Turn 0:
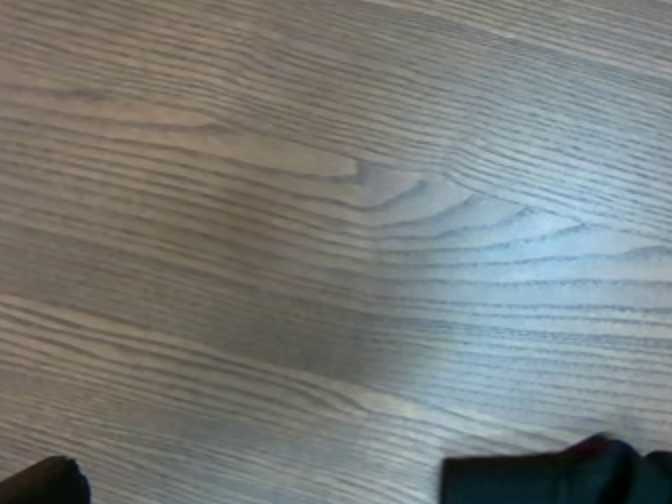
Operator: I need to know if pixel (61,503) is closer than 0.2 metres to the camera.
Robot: Yes
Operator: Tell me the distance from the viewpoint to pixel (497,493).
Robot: Depth: 0.355 metres.
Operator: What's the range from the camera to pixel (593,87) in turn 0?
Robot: Roughly 0.357 metres from the viewpoint.
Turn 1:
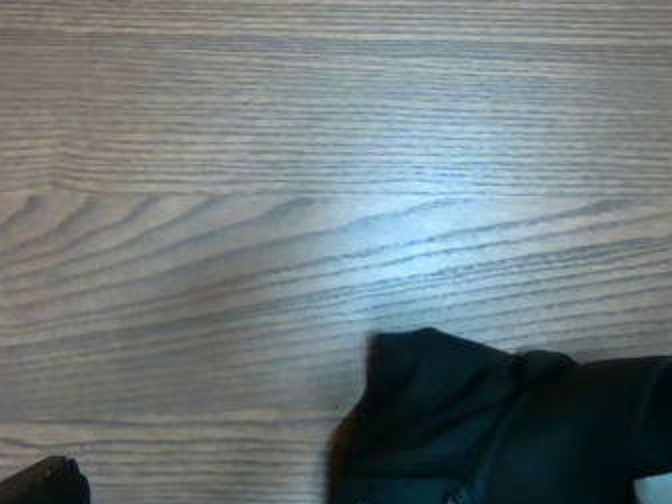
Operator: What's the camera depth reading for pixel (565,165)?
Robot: I'd say 0.377 metres.
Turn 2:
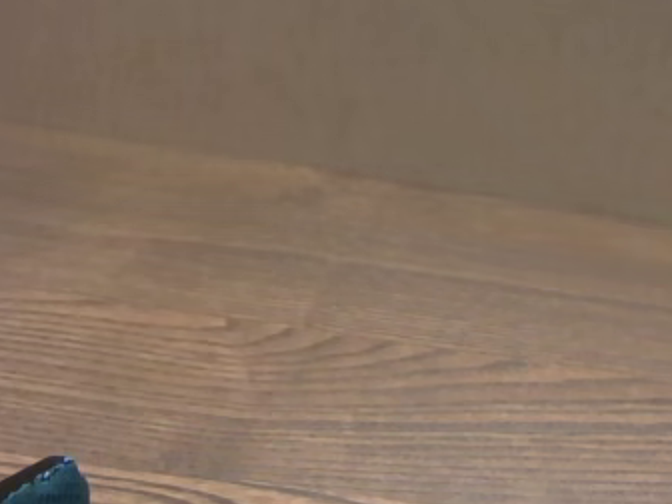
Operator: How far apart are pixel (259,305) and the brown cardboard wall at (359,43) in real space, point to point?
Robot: They're about 0.256 metres apart.
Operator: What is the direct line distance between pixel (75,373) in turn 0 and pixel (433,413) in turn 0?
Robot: Looks like 0.205 metres.
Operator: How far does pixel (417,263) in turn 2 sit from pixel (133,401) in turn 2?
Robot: Just about 0.234 metres.
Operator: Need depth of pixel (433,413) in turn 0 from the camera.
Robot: Estimated at 0.366 metres.
